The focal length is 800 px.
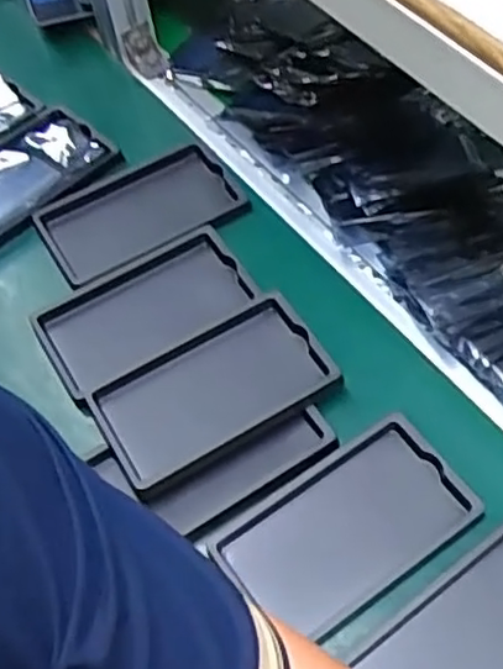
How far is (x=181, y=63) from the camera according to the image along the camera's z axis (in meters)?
0.786

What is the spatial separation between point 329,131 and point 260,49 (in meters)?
0.127

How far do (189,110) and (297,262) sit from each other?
0.671 feet

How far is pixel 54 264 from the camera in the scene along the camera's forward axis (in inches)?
25.56

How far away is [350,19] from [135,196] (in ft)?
0.814

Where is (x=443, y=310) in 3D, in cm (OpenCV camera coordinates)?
(13.8, -1.7, 57.4)

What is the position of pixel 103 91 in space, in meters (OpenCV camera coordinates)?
(-0.138, -0.226, 0.778)

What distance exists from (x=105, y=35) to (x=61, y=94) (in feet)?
0.229

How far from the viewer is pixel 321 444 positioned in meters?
0.536

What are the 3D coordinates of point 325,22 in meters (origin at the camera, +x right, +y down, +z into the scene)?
(0.068, -0.280, 0.739)

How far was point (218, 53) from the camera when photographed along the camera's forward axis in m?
0.772

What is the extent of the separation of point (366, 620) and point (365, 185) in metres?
0.338

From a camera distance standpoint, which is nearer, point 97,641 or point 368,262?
point 97,641

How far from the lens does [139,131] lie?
71.6 cm

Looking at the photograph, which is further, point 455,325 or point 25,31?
point 25,31

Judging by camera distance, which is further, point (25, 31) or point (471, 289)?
point (25, 31)

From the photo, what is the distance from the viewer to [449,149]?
65.2cm

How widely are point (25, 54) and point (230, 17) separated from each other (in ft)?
0.667

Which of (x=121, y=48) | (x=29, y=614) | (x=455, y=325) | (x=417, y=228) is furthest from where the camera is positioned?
(x=121, y=48)

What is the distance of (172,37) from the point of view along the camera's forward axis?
2.672ft

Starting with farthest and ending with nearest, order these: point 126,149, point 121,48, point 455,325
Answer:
point 121,48, point 126,149, point 455,325

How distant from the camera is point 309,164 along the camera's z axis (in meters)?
0.670

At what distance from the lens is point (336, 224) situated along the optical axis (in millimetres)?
657
